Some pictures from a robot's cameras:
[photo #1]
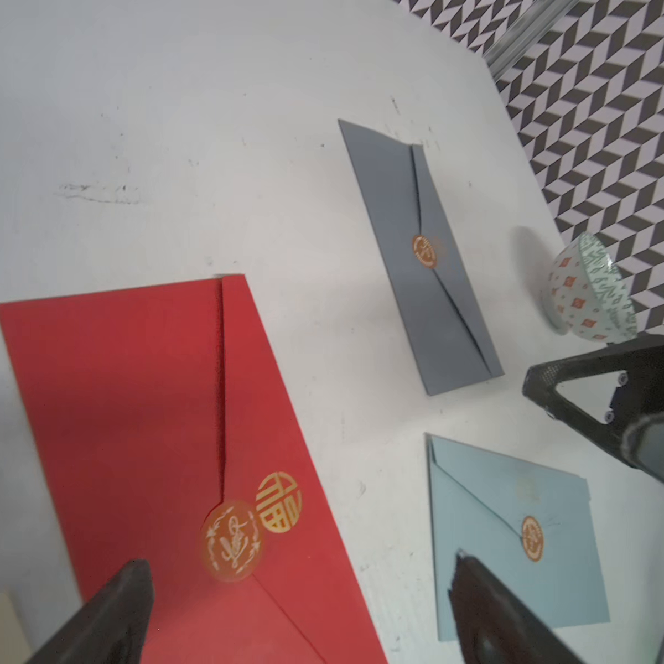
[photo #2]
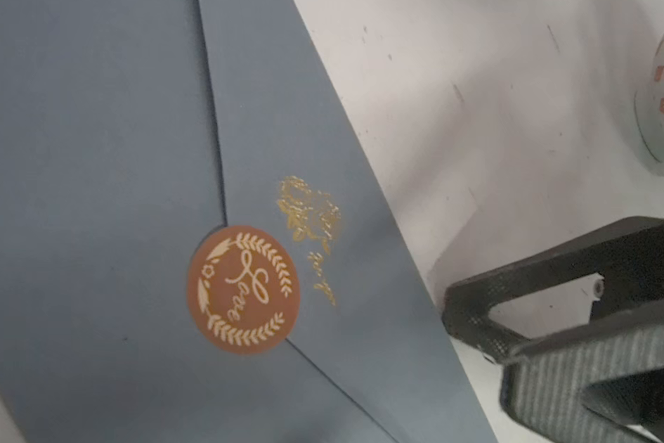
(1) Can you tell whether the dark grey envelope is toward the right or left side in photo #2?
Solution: Left
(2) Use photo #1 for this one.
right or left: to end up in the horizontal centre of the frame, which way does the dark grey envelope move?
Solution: Left
